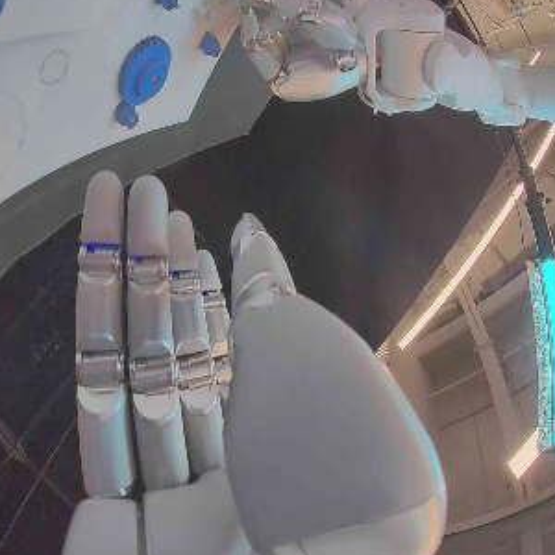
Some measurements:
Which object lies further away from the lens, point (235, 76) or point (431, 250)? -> Point (431, 250).
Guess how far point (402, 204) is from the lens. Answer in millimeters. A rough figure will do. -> ~1090mm.
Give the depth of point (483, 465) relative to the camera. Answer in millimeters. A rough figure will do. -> ~1394mm.
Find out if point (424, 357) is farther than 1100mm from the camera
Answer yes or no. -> Yes.
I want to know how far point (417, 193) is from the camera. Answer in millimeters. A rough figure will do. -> ~1063mm.
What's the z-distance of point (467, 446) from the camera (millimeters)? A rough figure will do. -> ~1623mm.
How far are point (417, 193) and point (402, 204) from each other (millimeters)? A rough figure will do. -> ~87mm.
